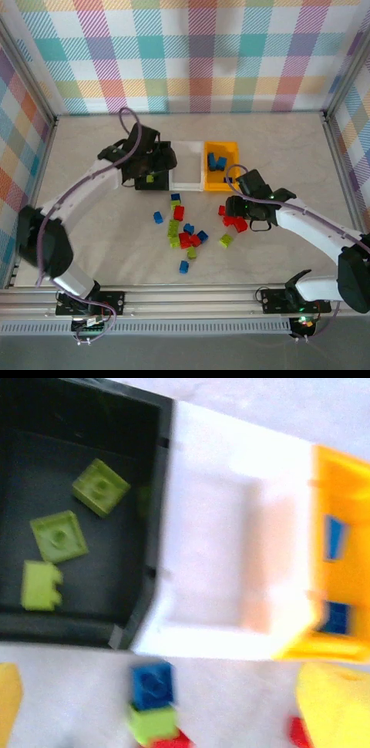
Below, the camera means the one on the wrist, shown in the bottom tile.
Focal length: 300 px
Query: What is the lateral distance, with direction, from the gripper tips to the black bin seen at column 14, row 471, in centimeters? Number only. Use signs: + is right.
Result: -11.4
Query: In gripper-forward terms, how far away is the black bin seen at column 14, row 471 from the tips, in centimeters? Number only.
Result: 18.3
